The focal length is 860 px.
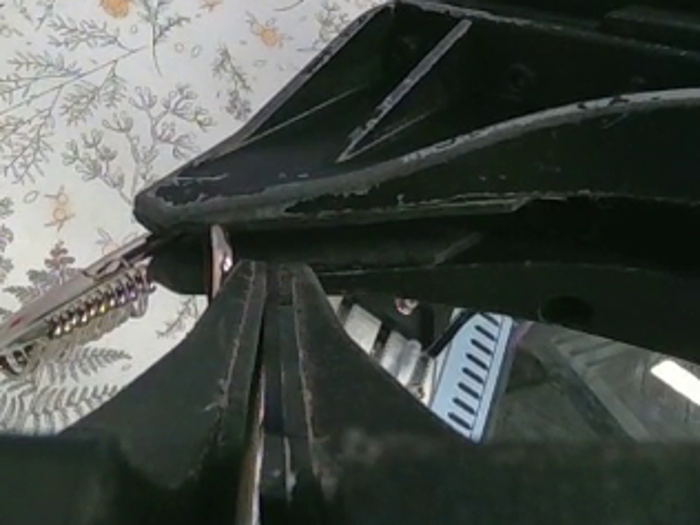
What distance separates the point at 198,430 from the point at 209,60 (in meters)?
0.483

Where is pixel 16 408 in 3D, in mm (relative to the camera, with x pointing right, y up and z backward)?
(-159, -70, -408)

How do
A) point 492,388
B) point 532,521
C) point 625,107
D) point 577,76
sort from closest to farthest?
point 532,521, point 625,107, point 577,76, point 492,388

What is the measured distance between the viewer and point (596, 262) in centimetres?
16.0

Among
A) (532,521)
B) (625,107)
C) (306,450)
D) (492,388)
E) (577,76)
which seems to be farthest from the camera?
(492,388)

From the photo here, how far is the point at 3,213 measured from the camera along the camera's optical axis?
43.2 cm

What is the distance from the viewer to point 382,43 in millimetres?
189

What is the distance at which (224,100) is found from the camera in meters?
0.529

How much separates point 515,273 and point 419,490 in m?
0.133

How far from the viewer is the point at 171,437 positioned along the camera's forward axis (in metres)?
0.075

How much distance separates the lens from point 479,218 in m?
0.163

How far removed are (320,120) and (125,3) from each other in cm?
38.3

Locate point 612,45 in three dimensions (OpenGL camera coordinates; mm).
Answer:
(48, 40, -157)

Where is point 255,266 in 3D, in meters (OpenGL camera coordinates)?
(-0.015, -0.001, -0.137)

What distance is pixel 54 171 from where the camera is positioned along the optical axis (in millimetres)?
454

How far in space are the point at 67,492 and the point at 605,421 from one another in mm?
1170

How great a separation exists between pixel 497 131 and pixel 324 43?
464 mm

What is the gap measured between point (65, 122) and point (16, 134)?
29 millimetres

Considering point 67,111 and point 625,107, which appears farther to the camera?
point 67,111

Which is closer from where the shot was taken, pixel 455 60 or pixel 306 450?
pixel 306 450

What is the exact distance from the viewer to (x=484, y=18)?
17.3cm

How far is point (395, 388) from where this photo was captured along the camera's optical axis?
9.2cm

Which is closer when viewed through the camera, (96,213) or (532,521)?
(532,521)
